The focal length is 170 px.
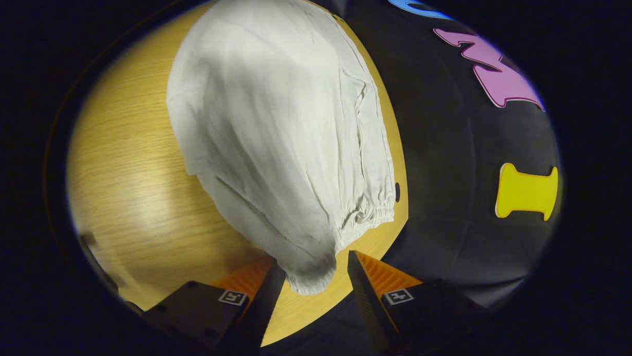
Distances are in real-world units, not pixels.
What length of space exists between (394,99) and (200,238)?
0.614 m

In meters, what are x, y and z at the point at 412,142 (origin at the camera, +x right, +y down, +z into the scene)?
(0.307, -0.130, 0.454)

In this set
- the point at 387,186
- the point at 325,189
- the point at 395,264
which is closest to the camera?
the point at 325,189

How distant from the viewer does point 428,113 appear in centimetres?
37.4

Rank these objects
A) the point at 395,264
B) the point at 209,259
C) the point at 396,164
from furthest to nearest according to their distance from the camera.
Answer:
the point at 395,264, the point at 396,164, the point at 209,259

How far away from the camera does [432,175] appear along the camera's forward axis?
422 mm

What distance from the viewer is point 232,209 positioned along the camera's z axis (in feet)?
0.365

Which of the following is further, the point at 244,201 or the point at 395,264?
the point at 395,264

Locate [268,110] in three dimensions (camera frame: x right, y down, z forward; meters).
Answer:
(-0.040, -0.065, 0.127)

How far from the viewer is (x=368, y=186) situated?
248mm

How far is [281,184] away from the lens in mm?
133

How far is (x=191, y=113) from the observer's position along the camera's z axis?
89mm

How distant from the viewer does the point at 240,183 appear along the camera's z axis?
0.376 feet

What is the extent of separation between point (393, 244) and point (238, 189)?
0.587 meters

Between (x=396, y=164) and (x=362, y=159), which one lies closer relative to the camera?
(x=362, y=159)

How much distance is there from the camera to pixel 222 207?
109 millimetres

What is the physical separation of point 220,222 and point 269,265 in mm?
54

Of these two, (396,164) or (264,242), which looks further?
(396,164)

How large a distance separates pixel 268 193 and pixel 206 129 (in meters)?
0.075

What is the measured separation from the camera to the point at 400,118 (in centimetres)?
46.5

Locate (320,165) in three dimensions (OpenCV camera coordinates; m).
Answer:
(0.004, -0.014, 0.169)

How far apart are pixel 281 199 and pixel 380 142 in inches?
9.86

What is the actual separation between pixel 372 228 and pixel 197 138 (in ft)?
0.939
